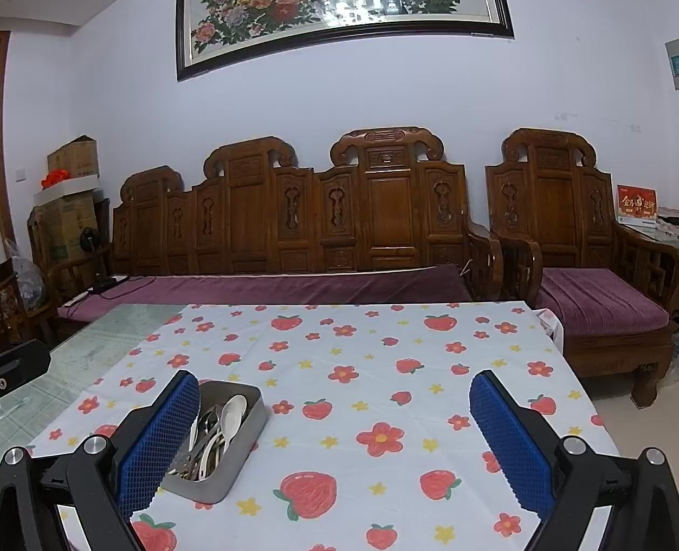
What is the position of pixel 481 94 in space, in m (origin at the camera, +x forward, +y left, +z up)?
(1.298, -0.666, 0.848)

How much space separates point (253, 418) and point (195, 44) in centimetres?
195.4

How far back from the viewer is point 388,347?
69.4cm

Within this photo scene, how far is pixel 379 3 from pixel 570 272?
1.552 m

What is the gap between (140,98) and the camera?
161.8cm

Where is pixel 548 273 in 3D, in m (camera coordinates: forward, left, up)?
(1.241, -0.900, 0.015)

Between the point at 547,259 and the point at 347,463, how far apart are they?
4.548 feet

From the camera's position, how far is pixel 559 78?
116.3 centimetres

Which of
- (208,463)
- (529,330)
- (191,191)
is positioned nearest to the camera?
(208,463)

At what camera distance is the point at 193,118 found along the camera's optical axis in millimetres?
1602

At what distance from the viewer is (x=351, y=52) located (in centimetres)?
135.2

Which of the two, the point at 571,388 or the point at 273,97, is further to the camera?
the point at 273,97

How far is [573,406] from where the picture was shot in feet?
1.410

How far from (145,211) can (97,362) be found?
1.371 meters

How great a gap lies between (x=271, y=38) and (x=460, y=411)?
1780 millimetres

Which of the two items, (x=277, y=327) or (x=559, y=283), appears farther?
(x=559, y=283)

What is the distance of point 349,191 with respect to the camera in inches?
59.74

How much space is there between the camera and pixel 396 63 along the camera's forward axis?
1.333 metres

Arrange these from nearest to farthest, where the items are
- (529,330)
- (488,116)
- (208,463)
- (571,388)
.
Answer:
(208,463) < (571,388) < (529,330) < (488,116)

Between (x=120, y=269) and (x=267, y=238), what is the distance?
1119 millimetres

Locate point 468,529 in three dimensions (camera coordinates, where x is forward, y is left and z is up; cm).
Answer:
(28.1, -15.1, -29.3)

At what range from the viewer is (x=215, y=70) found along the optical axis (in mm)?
1489

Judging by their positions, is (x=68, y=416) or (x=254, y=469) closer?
(x=254, y=469)
